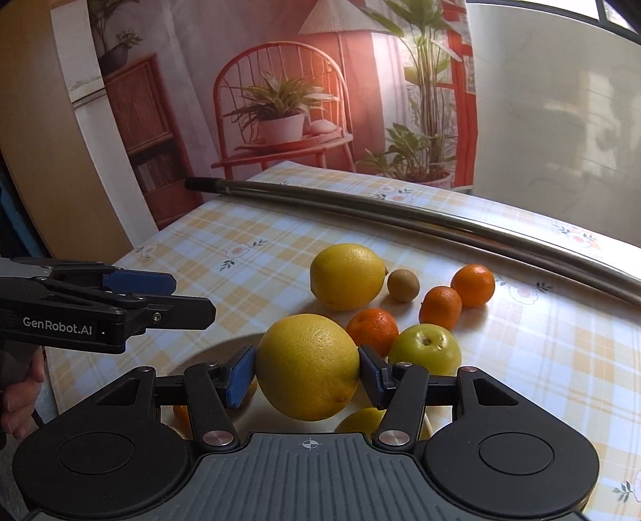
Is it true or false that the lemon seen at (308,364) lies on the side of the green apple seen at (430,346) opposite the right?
true
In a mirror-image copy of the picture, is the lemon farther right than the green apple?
yes
